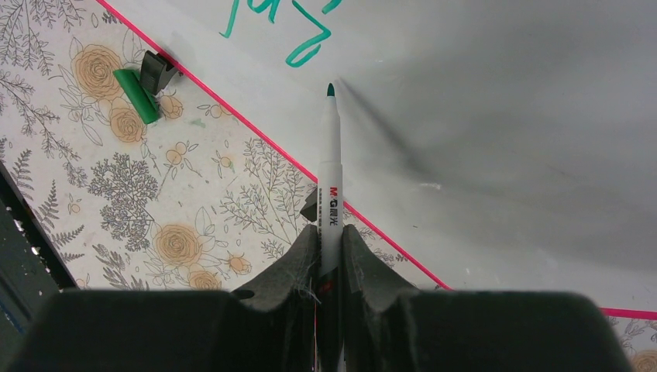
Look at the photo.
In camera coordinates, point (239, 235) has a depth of 28.3cm.
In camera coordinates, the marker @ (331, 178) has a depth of 13.3cm.
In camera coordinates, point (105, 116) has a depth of 25.9cm.
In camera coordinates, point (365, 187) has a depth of 26.6cm.
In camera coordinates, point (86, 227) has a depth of 28.7cm.
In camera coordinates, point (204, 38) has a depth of 21.9cm.
